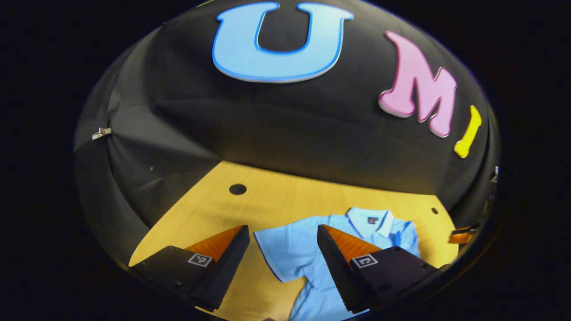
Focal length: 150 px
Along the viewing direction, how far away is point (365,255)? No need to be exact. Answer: 0.07 m.
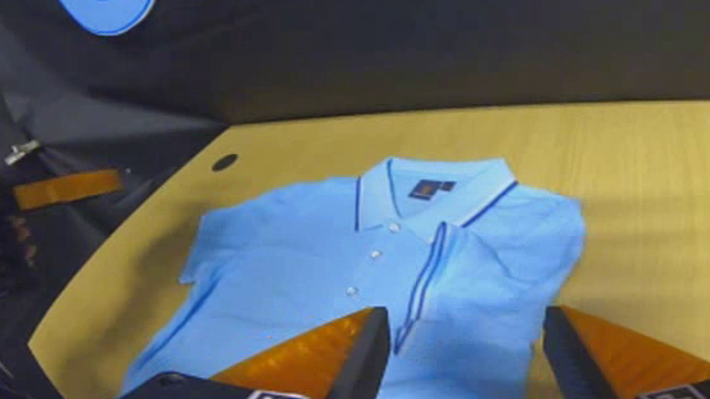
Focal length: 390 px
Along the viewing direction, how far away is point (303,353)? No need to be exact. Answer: 0.12 m.
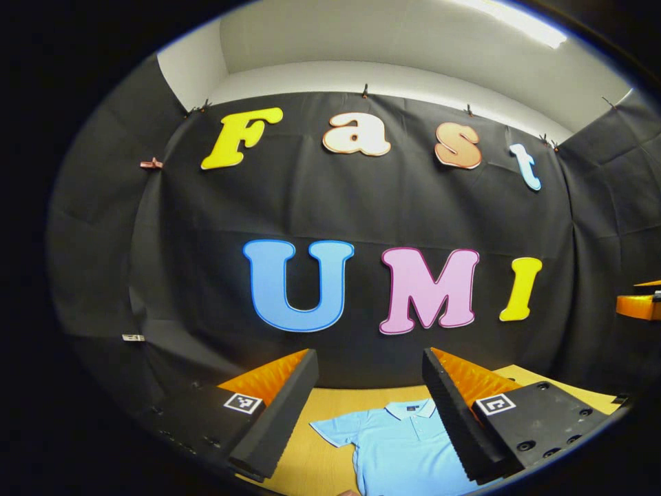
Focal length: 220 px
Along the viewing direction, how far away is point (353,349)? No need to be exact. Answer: 0.64 m.
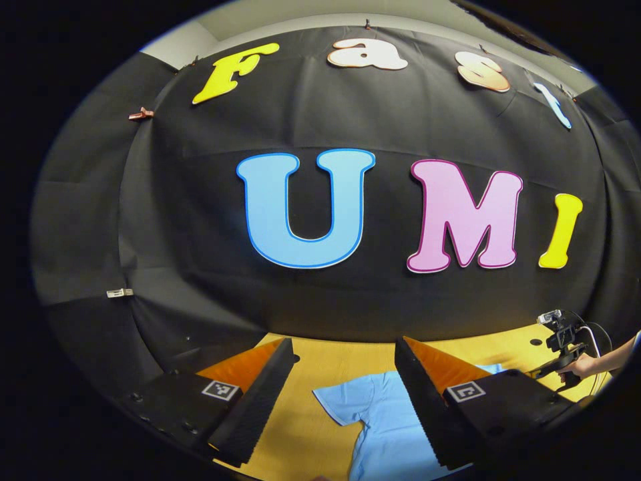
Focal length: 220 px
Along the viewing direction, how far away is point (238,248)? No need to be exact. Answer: 0.55 m.
